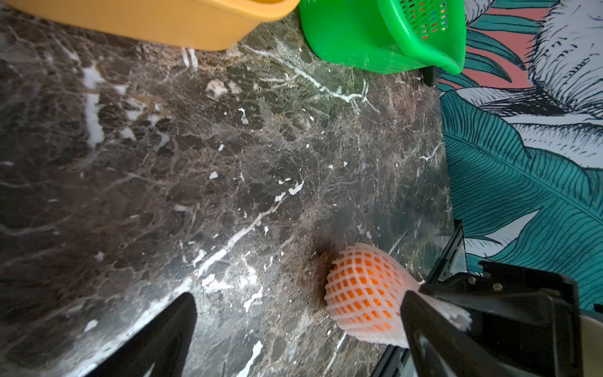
The green basket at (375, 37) left of the gripper? Write 1 for yes and 0 for no. 0
The yellow tub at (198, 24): still ahead of the fingertips after they advance 3 centimeters in the direction they face? Write 1 for yes and 0 for no. 1
Give the depth of the green basket relative to the camera. Measure in cm. Leave out the unit. 17.4
left or right to line up w/ the yellow tub? left
